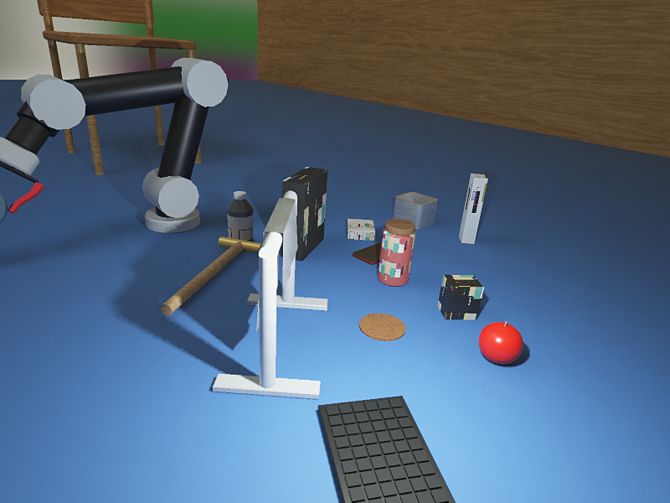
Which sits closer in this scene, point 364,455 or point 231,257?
point 364,455

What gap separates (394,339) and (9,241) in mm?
961

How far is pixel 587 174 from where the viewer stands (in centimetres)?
214.4

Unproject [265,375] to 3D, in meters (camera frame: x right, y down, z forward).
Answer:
(-0.102, 0.184, 0.669)

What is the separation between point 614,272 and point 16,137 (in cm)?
145.2

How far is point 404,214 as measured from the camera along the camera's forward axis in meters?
1.367

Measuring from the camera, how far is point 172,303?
0.854 meters

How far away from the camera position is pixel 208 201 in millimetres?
1455

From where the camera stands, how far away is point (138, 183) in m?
1.582

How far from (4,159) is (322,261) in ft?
2.389

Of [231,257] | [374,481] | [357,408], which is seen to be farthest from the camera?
[231,257]

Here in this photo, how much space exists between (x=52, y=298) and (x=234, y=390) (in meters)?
0.465

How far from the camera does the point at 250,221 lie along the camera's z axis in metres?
1.148

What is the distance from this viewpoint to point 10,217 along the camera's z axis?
123.4 cm

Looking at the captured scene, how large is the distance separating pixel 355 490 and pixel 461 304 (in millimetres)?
465

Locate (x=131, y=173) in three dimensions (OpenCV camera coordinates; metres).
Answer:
(-0.756, -0.287, 1.676)

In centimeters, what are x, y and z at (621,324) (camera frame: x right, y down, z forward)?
(59.4, 15.0, 93.6)

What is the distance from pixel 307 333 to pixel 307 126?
7.358ft

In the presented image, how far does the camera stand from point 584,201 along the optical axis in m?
1.733

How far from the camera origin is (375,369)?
754 millimetres

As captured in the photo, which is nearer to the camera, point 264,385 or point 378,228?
point 264,385

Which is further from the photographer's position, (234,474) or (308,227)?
(308,227)

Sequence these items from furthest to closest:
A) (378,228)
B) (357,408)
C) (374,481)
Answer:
(378,228)
(357,408)
(374,481)
